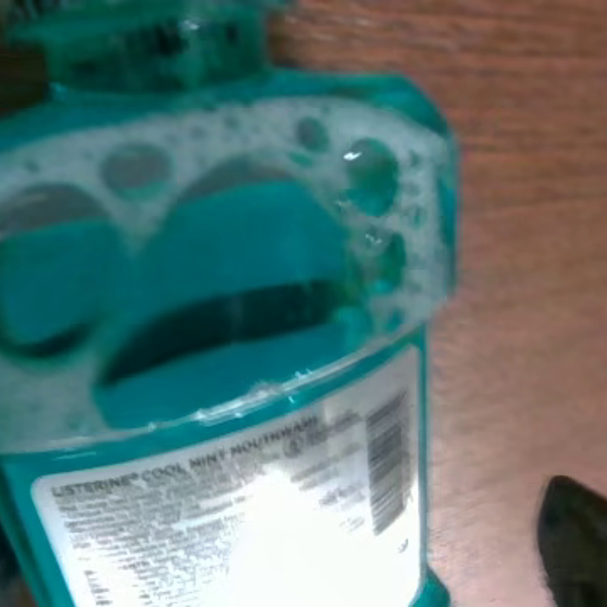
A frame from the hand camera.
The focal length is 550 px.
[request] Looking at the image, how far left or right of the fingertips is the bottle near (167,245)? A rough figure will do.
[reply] Maybe 1cm left.
